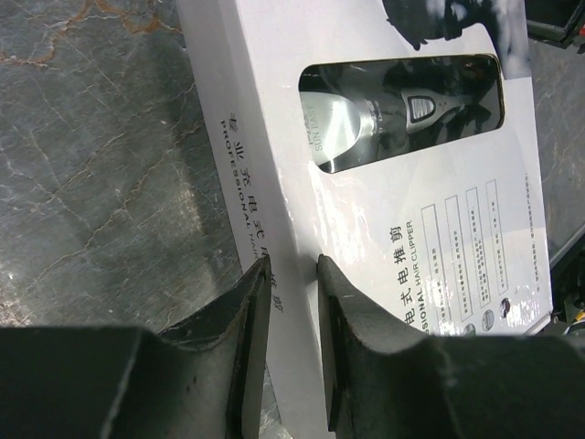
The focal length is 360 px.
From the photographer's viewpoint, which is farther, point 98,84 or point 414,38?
point 414,38

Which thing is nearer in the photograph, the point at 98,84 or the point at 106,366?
the point at 106,366

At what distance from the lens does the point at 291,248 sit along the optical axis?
14.5cm

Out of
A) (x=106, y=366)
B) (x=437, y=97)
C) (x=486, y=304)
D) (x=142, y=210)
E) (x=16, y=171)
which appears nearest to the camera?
(x=106, y=366)

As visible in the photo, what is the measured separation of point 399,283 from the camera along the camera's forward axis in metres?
0.178

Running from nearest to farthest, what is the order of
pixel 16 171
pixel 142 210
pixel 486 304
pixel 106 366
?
pixel 106 366 < pixel 16 171 < pixel 142 210 < pixel 486 304

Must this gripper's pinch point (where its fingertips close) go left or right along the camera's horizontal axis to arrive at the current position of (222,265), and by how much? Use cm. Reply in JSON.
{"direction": "left", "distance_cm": 3.8}

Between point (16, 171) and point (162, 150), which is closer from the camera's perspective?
point (16, 171)

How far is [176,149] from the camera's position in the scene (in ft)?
0.579

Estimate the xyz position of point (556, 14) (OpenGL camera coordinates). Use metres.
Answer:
(0.173, 0.138, -0.237)

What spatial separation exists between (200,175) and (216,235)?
0.032m

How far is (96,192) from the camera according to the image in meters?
0.158

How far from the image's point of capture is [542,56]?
368 millimetres

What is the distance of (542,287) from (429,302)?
12.7 cm

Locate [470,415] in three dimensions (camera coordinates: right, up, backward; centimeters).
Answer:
(1.4, -1.6, -2.9)

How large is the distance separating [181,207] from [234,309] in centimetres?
10.2

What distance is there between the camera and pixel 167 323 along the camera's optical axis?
0.178 meters

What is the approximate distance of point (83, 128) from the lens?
155 mm

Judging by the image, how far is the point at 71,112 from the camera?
15.2 centimetres

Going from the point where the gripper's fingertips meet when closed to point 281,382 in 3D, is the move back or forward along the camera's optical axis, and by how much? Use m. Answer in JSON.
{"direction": "forward", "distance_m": 0.039}

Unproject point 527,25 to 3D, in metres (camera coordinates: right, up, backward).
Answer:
(0.159, 0.135, -0.245)

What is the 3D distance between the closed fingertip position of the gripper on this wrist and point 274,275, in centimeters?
1.2

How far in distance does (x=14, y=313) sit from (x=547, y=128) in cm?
47.1

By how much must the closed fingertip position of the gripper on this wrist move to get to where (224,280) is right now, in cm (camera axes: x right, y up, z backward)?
(-3.8, -1.3, -4.3)

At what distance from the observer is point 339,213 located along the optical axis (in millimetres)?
156

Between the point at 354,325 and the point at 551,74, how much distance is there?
43.8 centimetres

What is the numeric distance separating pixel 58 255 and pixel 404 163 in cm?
16.4
